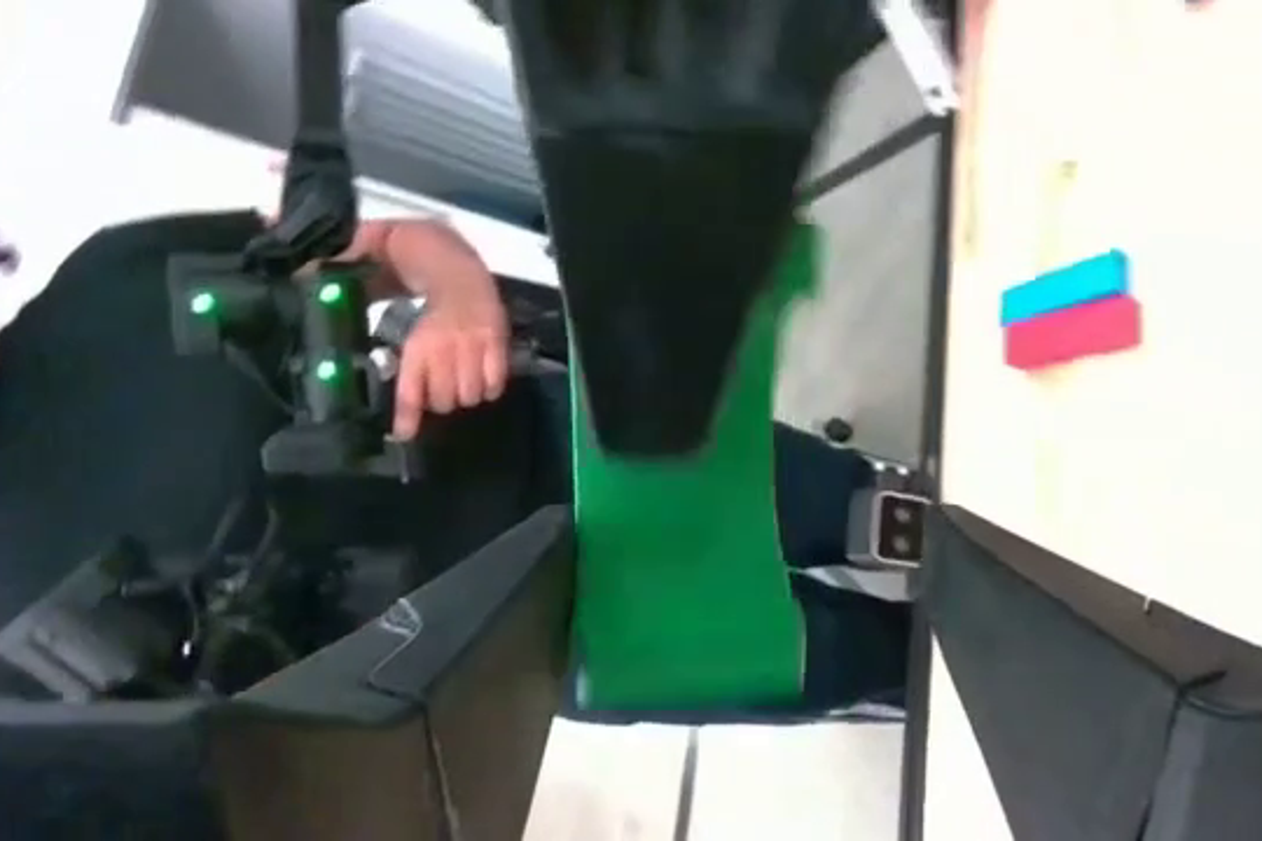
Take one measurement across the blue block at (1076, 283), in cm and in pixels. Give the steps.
True size ≈ 7.4 cm
Endpoints: (1000, 304), (1127, 269)
Size in the image = √((1127 - 1000)² + (304 - 269)²) = 132 px
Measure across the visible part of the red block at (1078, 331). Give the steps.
True size ≈ 7.4 cm
Endpoints: (1006, 348), (1138, 318)
Size in the image = √((1138 - 1006)² + (348 - 318)²) = 135 px
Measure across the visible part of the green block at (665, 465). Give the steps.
True size ≈ 2.6 cm
Endpoints: (575, 463), (771, 469)
Size in the image = √((771 - 575)² + (469 - 463)²) = 196 px
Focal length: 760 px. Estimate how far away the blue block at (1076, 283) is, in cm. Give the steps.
Depth = focal length × true size / size in the image = 760 × 7.4 / 132 = 42.6 cm
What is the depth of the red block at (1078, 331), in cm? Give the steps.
Depth = focal length × true size / size in the image = 760 × 7.4 / 135 = 41.7 cm
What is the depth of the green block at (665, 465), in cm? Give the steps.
Depth = focal length × true size / size in the image = 760 × 2.6 / 196 = 10.1 cm
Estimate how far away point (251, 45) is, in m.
2.424
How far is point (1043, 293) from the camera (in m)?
0.435
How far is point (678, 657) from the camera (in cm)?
9.8
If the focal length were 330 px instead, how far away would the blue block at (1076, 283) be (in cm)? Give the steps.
Depth = focal length × true size / size in the image = 330 × 7.4 / 132 = 18.5 cm
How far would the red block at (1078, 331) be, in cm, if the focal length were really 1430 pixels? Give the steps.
Depth = focal length × true size / size in the image = 1430 × 7.4 / 135 = 78.4 cm
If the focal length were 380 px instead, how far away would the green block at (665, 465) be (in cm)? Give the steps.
Depth = focal length × true size / size in the image = 380 × 2.6 / 196 = 5.0 cm
